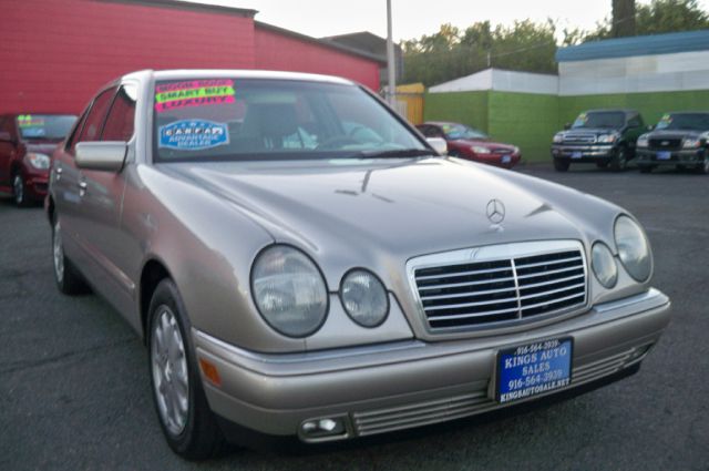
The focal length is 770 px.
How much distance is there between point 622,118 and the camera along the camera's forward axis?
63.6 feet

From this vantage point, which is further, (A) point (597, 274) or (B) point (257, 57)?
(B) point (257, 57)

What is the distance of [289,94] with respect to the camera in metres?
3.99

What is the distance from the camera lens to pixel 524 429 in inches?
120

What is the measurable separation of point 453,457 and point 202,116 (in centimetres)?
194

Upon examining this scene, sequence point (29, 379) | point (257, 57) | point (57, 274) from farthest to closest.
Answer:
point (257, 57) > point (57, 274) > point (29, 379)

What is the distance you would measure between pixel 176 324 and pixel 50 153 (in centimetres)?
905

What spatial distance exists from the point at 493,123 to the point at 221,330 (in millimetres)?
22484

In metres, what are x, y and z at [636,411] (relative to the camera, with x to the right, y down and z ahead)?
(1.19, 0.74, 3.23)

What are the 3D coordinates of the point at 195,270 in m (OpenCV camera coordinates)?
(-0.53, 0.12, 2.54)

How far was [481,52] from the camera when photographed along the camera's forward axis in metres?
49.4

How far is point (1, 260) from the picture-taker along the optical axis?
680cm

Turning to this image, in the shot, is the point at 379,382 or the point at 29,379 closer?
the point at 379,382

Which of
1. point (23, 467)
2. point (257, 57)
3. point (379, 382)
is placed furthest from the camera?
point (257, 57)

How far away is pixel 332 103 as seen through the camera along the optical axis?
4160 mm

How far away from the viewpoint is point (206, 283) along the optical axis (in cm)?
247

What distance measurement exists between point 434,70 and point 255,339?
47.1 meters

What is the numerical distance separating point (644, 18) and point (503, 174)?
47.4 m

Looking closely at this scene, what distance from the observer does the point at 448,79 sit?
1852 inches

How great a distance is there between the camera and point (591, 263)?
2.80 m

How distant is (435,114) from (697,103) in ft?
27.1

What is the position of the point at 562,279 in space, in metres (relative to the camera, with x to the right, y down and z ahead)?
(0.73, 0.16, 2.68)

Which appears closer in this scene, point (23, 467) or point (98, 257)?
point (23, 467)
